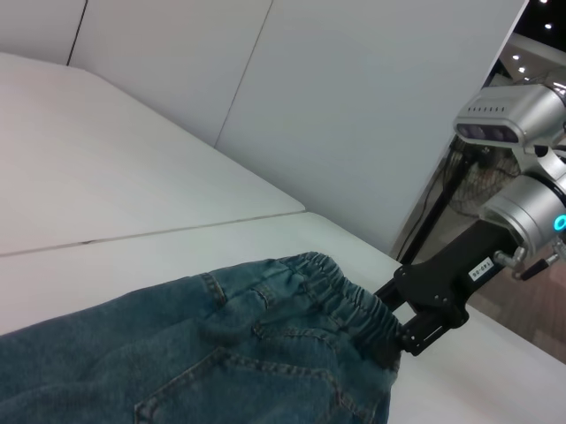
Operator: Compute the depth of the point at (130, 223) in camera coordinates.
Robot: 54.9 centimeters
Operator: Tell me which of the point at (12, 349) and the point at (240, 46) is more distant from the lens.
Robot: The point at (240, 46)
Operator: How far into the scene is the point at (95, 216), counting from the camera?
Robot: 53.3 centimeters
